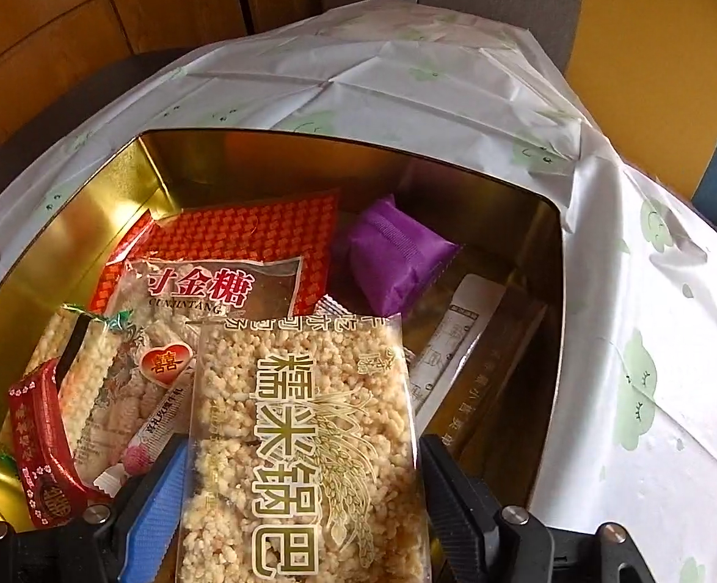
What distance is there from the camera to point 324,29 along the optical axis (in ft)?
1.60

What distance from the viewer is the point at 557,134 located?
0.961 ft

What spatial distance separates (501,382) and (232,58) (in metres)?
0.50

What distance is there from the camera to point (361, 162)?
19.5 centimetres

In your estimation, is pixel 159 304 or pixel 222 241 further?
pixel 222 241

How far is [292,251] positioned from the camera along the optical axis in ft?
0.64

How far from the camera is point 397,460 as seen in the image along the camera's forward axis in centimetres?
10.1

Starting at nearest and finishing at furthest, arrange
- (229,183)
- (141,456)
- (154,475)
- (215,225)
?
(154,475) < (141,456) < (215,225) < (229,183)

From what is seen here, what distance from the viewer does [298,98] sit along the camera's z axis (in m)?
0.32

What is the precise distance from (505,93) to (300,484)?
415 mm

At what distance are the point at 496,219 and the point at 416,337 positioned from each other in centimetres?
7.5

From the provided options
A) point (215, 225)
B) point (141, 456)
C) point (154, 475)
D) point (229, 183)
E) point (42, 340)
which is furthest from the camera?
point (229, 183)

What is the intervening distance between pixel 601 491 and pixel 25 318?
13.41 inches

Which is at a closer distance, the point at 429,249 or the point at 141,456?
the point at 141,456

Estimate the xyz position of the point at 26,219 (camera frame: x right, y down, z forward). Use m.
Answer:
(-0.311, -0.083, 0.251)

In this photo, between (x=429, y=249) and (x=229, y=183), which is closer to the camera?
(x=429, y=249)

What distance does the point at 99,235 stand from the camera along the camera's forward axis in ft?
0.71

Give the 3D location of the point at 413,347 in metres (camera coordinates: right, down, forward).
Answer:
(0.024, 0.024, 0.162)

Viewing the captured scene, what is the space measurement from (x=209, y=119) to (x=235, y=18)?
83.8 cm

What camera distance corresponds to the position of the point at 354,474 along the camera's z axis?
9.7 cm

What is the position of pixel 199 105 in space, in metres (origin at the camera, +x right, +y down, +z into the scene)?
(-0.161, -0.207, 0.344)

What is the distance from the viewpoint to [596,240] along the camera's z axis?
0.20m

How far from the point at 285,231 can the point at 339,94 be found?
19.7cm
